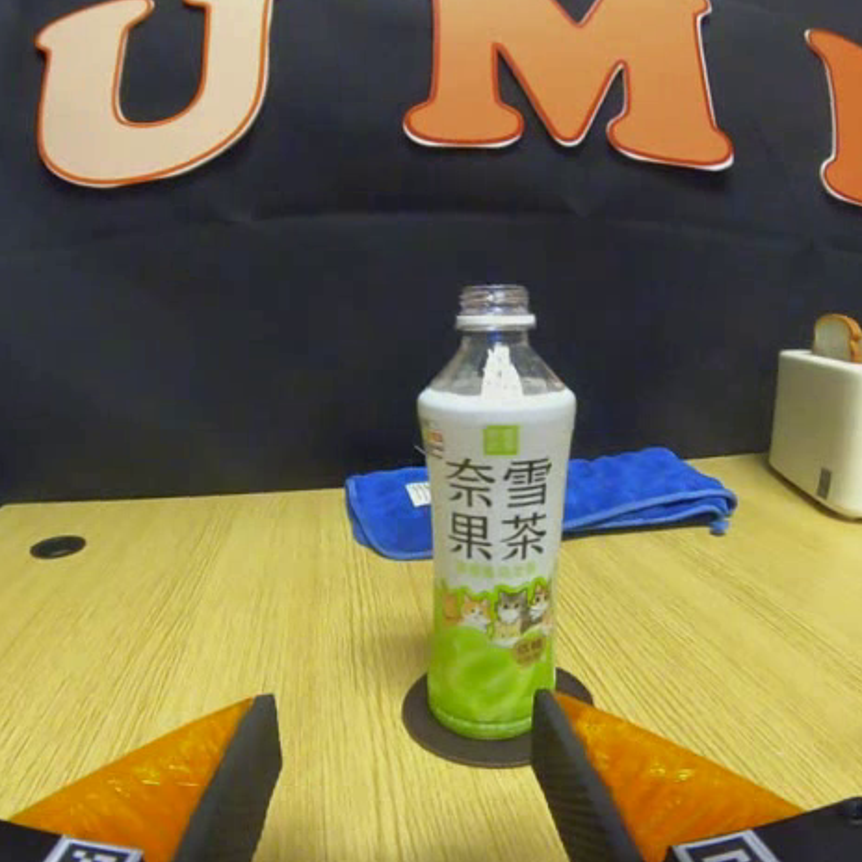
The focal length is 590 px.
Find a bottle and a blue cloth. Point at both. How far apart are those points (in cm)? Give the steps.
Bottle: pixel (500, 409), depth ≈ 22.4 cm
Blue cloth: pixel (641, 487), depth ≈ 54.8 cm
Offset in the image plane ≈ 20.8 cm
Depth offset = 54.8 − 22.4 = 32.4 cm
Distance = √(offset in the image plane² + depth offset²) = √(20.8² + 32.4²) = 38.5 cm
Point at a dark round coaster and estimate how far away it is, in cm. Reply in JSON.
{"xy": [476, 753], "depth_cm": 25.2}
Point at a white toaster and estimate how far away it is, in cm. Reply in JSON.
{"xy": [855, 428], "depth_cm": 47.7}
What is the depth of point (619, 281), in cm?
64.6
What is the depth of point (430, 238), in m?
0.621
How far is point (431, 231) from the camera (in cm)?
61.8
